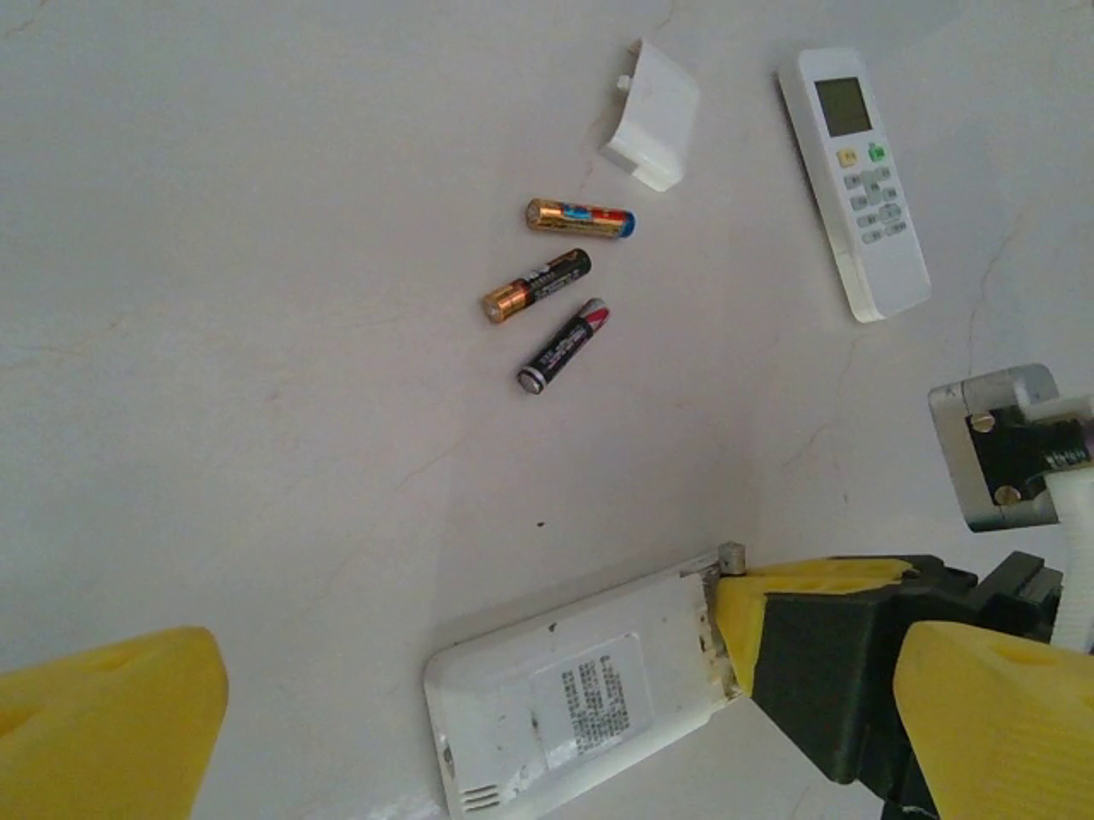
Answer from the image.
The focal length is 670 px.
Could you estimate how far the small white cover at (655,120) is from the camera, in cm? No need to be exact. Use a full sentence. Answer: Looking through the camera, the small white cover at (655,120) is about 26 cm away.
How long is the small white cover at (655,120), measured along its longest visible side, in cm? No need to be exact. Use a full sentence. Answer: In the real world, the longest dimension of the small white cover at (655,120) is about 5 cm.
